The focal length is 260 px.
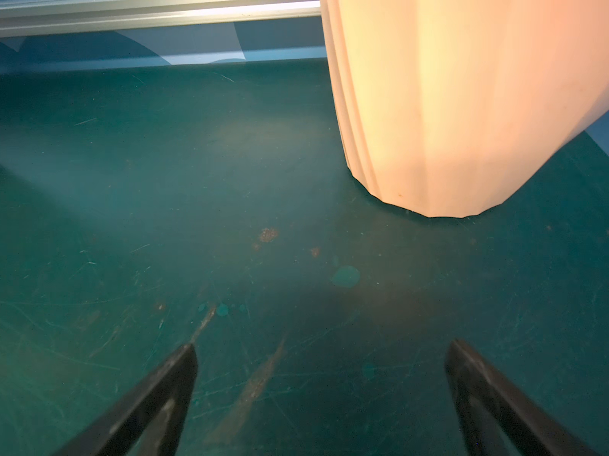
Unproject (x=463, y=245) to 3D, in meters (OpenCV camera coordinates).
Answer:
(0.117, 0.011, 0.185)

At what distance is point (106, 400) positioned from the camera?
6.15 inches

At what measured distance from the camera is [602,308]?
6.04 inches

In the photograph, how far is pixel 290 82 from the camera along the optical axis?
335 mm

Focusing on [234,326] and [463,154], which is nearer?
[463,154]

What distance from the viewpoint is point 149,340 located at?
0.564 ft

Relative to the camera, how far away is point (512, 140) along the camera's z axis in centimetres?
12.2

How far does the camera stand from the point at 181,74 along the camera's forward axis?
375 millimetres

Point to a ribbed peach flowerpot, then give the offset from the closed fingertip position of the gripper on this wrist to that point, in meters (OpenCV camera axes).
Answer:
(460, 99), offset (0.069, -0.099, 0.013)

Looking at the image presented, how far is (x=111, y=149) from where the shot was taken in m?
0.29

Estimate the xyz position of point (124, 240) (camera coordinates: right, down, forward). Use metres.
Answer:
(-0.147, 0.009, 0.216)

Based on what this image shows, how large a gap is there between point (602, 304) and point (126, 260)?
32.5cm

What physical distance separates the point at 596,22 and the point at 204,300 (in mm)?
227

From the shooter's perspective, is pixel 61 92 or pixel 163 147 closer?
pixel 163 147

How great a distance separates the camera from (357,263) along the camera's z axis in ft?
0.61

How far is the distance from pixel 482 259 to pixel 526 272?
0.03 metres

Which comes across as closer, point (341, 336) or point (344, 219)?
point (341, 336)

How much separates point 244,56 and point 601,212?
44.0cm
